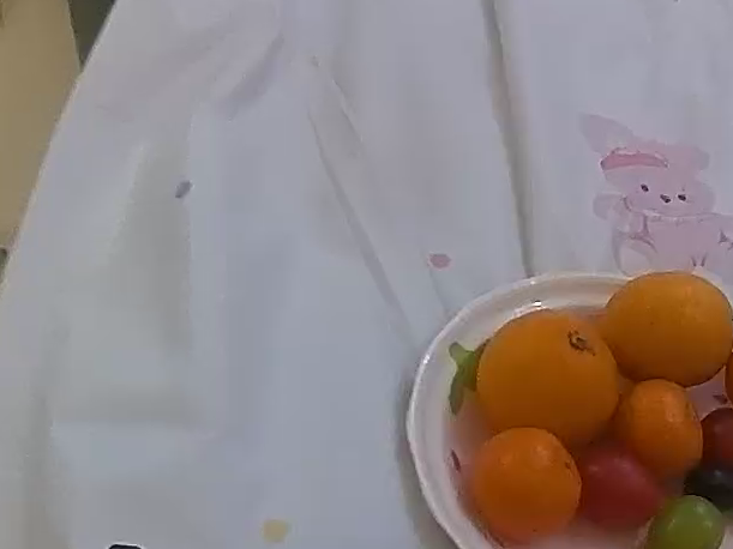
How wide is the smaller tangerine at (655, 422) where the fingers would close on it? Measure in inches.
1.7
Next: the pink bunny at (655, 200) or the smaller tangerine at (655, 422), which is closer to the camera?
smaller tangerine
